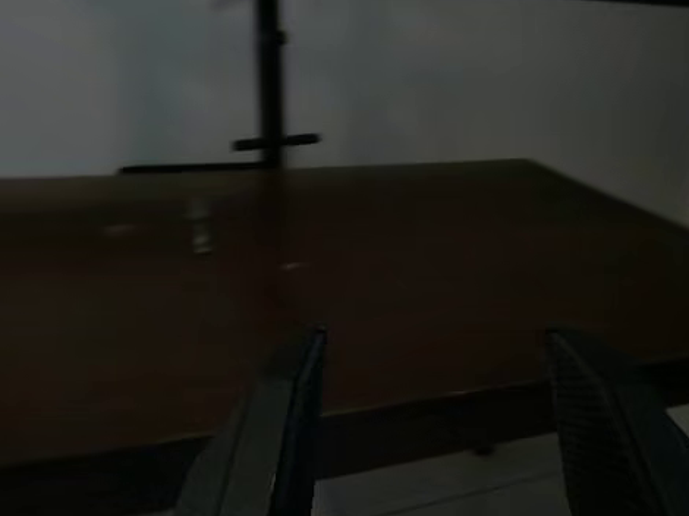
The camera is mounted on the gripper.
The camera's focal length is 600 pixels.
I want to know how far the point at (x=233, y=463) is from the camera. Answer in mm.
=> 74 millimeters
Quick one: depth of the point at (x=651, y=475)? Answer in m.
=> 0.070 meters
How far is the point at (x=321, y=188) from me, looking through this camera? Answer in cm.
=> 88.5 centimeters
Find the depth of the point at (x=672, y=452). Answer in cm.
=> 7.2 centimeters
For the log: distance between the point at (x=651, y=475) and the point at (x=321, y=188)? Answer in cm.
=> 82.8 centimeters
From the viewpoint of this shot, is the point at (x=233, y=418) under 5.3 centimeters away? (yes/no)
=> no
